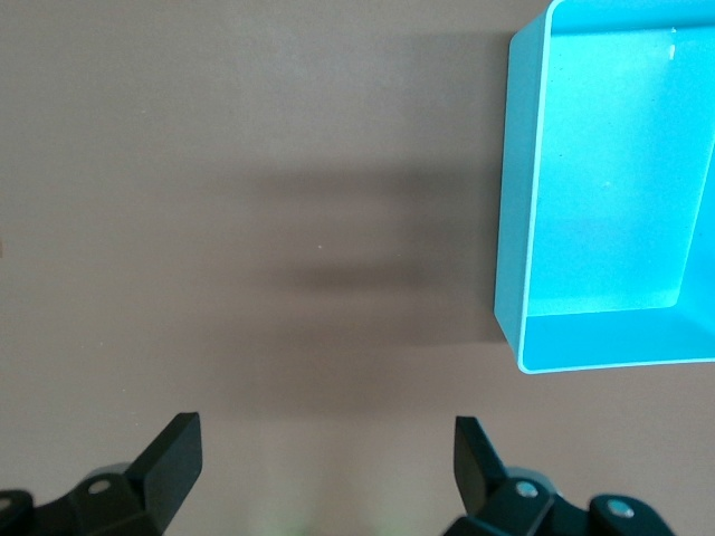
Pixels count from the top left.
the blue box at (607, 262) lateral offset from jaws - Right 295 millimeters.
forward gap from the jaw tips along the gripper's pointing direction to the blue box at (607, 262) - 327 millimeters.
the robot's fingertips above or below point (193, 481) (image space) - Above.
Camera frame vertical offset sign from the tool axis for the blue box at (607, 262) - Up.
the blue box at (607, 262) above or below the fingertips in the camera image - Above.
